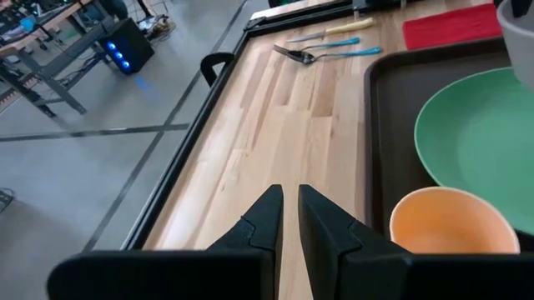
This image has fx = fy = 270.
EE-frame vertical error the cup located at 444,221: Down: 95mm.
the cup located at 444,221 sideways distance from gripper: Right: 159mm.
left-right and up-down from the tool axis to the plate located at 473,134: Right: 267mm and down: 46mm.
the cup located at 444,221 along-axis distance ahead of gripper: 124mm.
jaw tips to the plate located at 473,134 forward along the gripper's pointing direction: 254mm.
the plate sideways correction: Right: 267mm.
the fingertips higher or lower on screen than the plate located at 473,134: Lower.
